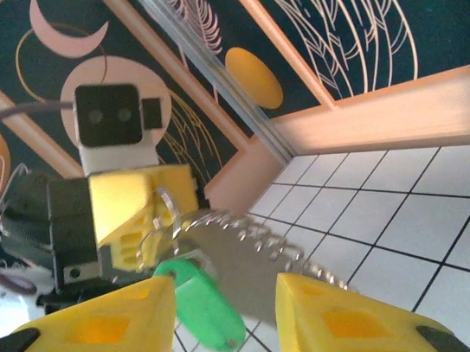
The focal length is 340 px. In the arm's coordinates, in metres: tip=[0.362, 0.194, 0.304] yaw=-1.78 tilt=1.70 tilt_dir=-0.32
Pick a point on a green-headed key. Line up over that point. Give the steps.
Green-headed key: pixel (203, 301)
Where the gripper would land: below the picture
Offset right in the picture ≈ -0.029 m
Offset up in the picture ≈ 0.042 m
Picture right, in the arm's axes = (cos(yaw), sin(yaw)) = (cos(-1.78), sin(-1.78)) = (-0.208, -0.978)
Picture up, in the arm's axes = (-sin(yaw), cos(yaw)) = (0.978, -0.208)
Move = offset right · picture right + offset up · picture up = -0.029 · (-0.208, -0.978) + 0.042 · (0.978, -0.208) = (0.047, 0.020) m
New position = tip + move = (0.362, 0.194) + (0.047, 0.020) = (0.409, 0.214) m
Distance to move = √(0.047² + 0.020²) = 0.051 m
Lined up before the move (within 0.02 m)? 0.051 ≥ 0.02, so no
